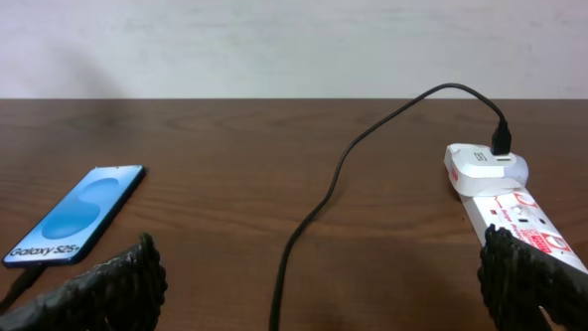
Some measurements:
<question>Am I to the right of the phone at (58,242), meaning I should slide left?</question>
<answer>yes</answer>
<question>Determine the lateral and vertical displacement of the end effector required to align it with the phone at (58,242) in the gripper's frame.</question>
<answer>10.1 in left / 5.7 in down</answer>
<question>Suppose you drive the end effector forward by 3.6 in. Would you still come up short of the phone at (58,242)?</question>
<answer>yes</answer>
